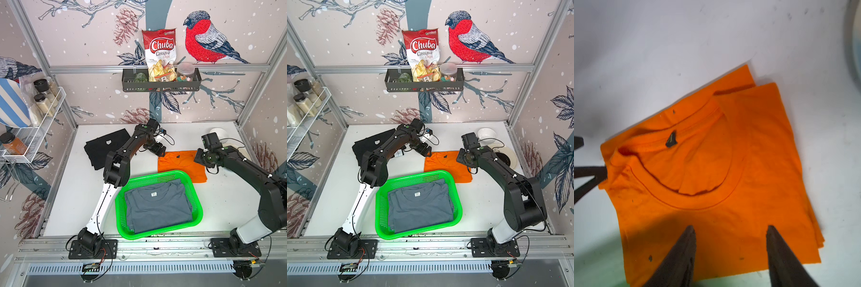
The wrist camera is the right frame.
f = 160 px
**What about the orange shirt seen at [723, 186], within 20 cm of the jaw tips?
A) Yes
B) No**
A)

